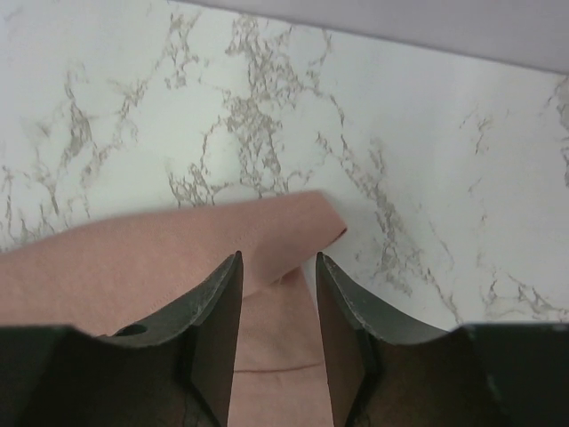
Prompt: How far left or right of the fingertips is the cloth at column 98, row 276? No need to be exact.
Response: left by 0.10 metres

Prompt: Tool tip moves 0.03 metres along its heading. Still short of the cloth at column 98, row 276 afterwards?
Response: no

